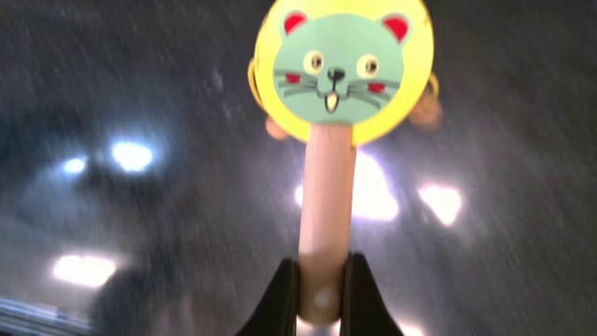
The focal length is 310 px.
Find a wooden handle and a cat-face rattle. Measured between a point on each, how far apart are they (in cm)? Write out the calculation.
Wooden handle: at (330, 157), depth: about 9.0 cm
Cat-face rattle: at (340, 66), depth: about 8.8 cm
Gap in the image plane: about 2.6 cm
Depth gap = 9.0 - 8.8 = 0.2 cm
Total distance = sqrt(gap in the image plane^2 + depth gap^2) = sqrt(2.6^2 + 0.2^2) = 2.6 cm
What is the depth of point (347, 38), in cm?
8.6
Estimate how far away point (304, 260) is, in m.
0.091
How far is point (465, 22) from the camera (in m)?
0.185
